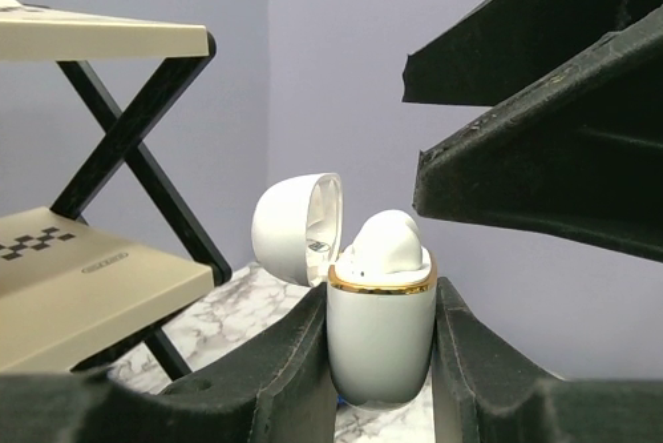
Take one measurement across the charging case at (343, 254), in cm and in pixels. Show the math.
Actual size ≈ 5.6 cm
Endpoints: (296, 177), (423, 383)
Size in pixels = √((423 − 296)² + (383 − 177)²) = 242 px
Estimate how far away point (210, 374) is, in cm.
8.0
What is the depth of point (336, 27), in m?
0.81
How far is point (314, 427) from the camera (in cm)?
9.8
